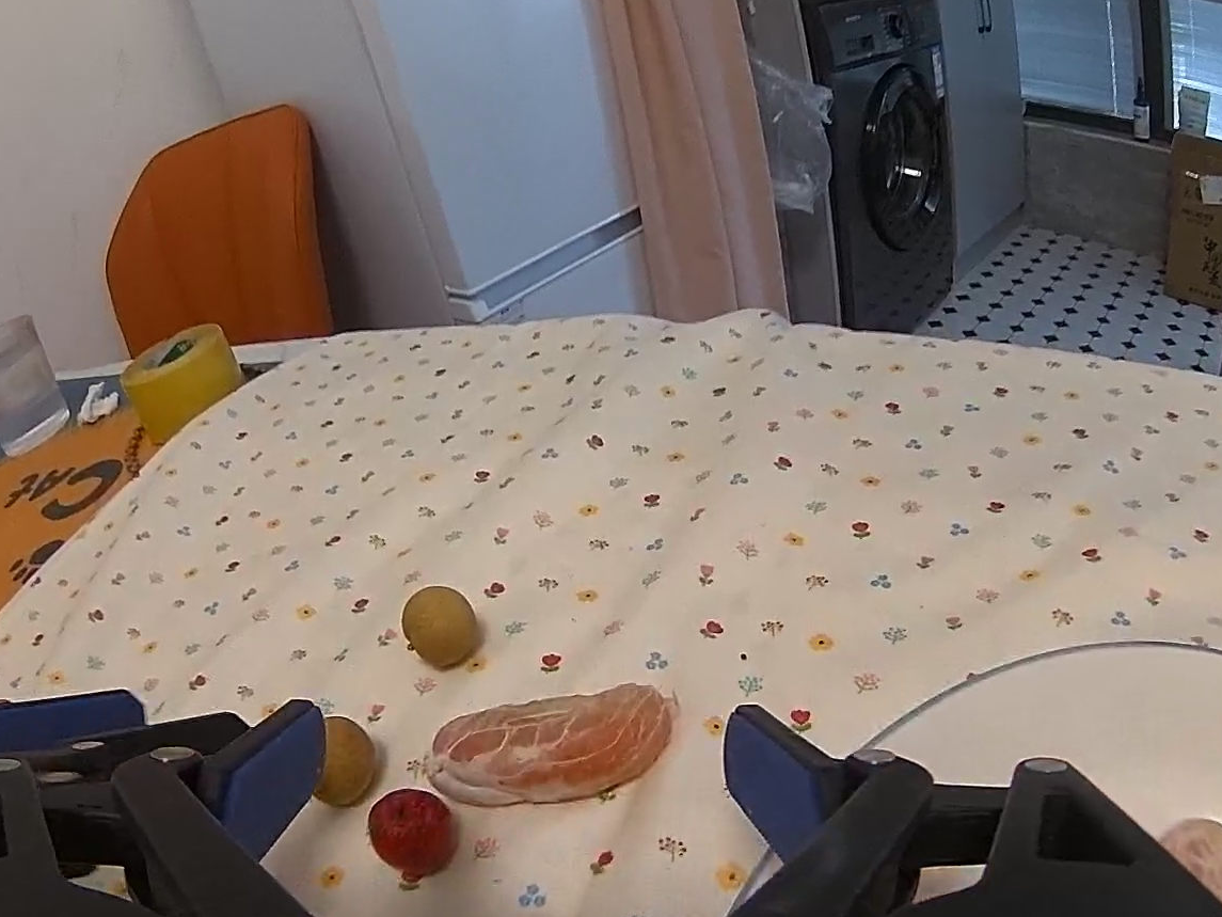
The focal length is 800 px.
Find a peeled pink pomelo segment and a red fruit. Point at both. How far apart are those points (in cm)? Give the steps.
Peeled pink pomelo segment: at (567, 745), depth ≈ 20.9 cm
Red fruit: at (413, 827), depth ≈ 20.5 cm
Offset in the image plane ≈ 4.8 cm
Depth offset = 20.9 - 20.5 = 0.4 cm
Distance = sqrt(offset in the image plane^2 + depth offset^2) = sqrt(4.8^2 + 0.4^2) = 4.8 cm
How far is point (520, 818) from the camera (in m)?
0.22
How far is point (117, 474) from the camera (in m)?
0.48
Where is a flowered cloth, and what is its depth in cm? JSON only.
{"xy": [816, 524], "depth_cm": 27.9}
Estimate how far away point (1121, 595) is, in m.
0.21
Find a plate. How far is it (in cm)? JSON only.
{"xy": [1178, 731], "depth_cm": 14.5}
